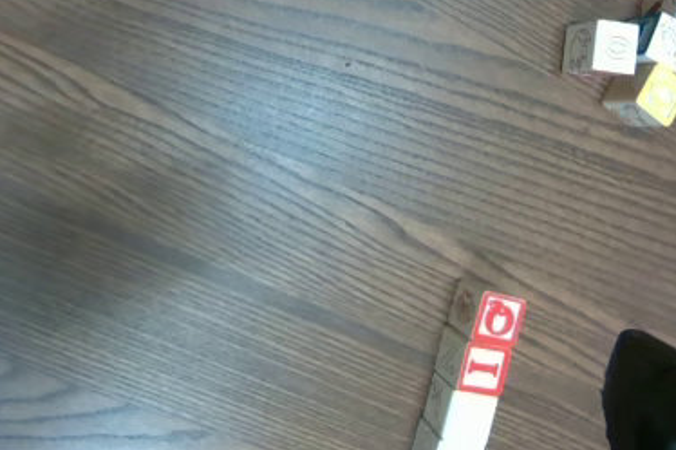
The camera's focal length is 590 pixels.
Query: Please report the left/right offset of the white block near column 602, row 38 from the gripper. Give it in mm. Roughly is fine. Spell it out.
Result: right one hundred eighty-seven millimetres
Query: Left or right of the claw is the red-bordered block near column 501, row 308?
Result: right
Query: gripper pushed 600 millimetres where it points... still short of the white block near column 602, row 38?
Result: no
